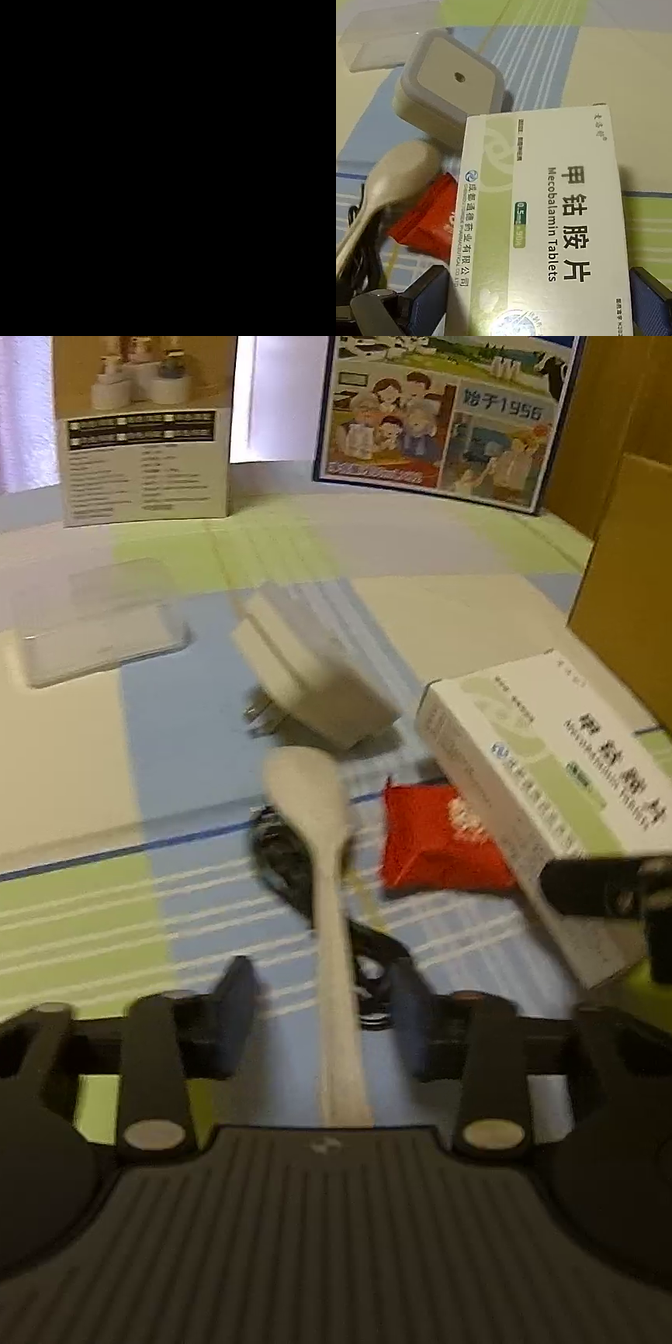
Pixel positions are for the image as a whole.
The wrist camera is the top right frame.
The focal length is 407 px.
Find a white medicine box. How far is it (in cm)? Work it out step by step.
Pixel: (544, 236)
Edges: (452, 244), (626, 240)
Size in pixels = sqrt((626 - 452)**2 + (244 - 240)**2) = 174 px
Real size ~ 6.1 cm
Depth = focal length * real size / size in pixels = 407 * 6.1 / 174 = 14.3 cm
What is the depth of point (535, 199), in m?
0.147
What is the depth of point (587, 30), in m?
0.323
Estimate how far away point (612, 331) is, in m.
0.119
